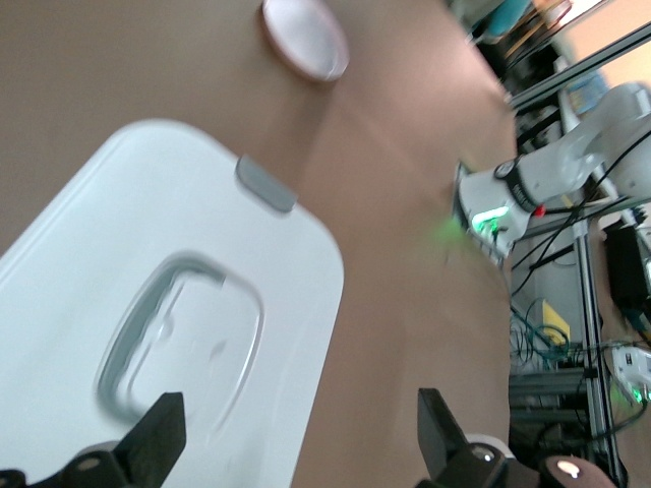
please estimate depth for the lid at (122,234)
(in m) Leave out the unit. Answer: 0.280
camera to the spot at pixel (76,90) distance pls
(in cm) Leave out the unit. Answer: 41.8
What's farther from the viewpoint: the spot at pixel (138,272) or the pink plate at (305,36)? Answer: pink plate at (305,36)
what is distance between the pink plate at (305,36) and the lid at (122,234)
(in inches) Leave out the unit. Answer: 23.2
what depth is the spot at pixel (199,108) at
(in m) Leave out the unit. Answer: 0.519
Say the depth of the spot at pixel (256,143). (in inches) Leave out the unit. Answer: 22.3
